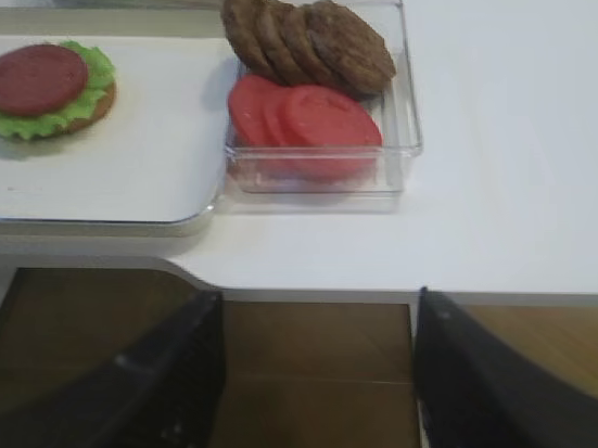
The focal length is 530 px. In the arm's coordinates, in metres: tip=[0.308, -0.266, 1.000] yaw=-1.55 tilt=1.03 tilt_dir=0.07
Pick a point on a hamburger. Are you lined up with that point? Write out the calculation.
Hamburger: pixel (39, 91)
Going straight down, the gripper lands: below the picture
Gap right in the picture ≈ -0.232 m
Gap up in the picture ≈ 0.285 m
Picture right, in the arm's axes = (cos(yaw), sin(yaw)) = (cos(-1.55), sin(-1.55)) = (0.021, -1.000)
Picture up, in the arm's axes = (-sin(yaw), cos(yaw)) = (1.000, 0.021)
Move = gap right × picture right + gap up × picture up = -0.232 × (0.021, -1.000) + 0.285 × (1.000, 0.021) = (0.280, 0.238) m
New position = tip + move = (0.308, -0.266) + (0.280, 0.238) = (0.588, -0.028) m
Distance to move = √(0.280² + 0.238²) = 0.367 m
Lined up (within 0.02 m)? 0.367 ≥ 0.02, so no
